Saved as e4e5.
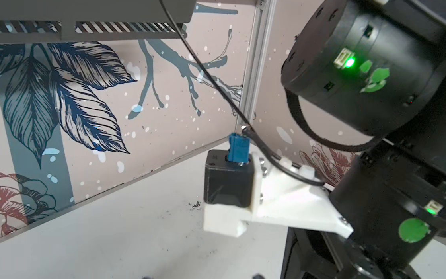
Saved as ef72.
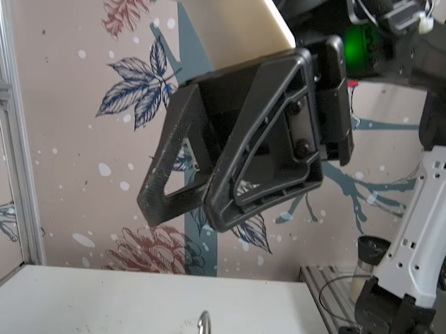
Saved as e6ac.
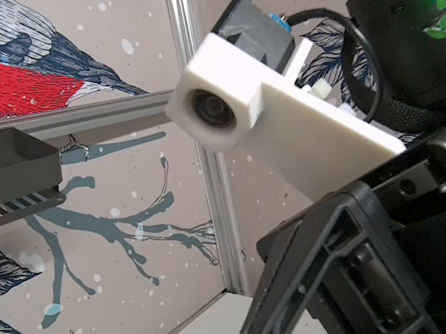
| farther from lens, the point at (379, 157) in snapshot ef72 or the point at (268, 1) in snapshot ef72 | the point at (379, 157) in snapshot ef72 |
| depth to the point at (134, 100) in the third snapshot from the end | 583 millimetres |
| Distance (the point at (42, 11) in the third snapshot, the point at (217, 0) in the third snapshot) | 314 millimetres |
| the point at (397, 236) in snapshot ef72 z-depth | 418 millimetres |
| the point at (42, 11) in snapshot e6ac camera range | 647 millimetres |
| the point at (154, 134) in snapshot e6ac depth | 799 millimetres |
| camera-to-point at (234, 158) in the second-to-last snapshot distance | 117 millimetres |
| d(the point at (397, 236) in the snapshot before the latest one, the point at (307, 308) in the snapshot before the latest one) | 269 millimetres |
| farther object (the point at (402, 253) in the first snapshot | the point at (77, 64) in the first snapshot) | the point at (77, 64) in the first snapshot |
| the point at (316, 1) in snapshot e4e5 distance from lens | 700 millimetres |
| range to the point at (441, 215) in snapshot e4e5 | 158 millimetres |
